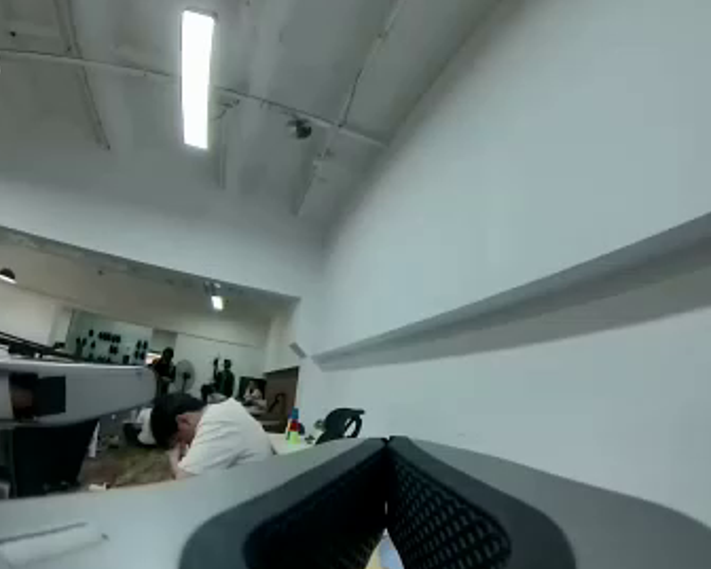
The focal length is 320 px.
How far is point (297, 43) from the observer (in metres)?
1.83

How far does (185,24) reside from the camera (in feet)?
4.58

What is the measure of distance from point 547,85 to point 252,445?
5.804 ft

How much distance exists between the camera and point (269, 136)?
2.86m

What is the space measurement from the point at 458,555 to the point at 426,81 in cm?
238.4

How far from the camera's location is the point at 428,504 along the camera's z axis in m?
0.08

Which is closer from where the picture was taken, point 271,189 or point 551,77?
point 551,77

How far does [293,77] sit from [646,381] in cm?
261.5

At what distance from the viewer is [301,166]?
3233 millimetres

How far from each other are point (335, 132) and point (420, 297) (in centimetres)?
161.9

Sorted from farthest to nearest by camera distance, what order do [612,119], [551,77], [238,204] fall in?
[238,204]
[551,77]
[612,119]

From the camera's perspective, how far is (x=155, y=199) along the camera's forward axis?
3.27m

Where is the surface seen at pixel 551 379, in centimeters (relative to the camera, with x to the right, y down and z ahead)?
(61.6, 30.8, 87.9)

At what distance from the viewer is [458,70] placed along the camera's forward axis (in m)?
1.61

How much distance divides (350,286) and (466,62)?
1.80 meters

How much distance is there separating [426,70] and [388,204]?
0.95 meters

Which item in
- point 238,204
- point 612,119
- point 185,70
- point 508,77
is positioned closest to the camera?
point 612,119

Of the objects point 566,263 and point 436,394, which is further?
point 436,394

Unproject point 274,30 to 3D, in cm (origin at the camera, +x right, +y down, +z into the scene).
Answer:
(-57.2, -165.5, 175.6)

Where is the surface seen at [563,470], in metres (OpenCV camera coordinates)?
(0.597, 0.555, 0.740)

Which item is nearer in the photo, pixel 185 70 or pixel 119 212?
pixel 185 70

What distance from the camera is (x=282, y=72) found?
6.805 ft

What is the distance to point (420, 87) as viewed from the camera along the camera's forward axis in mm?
1969
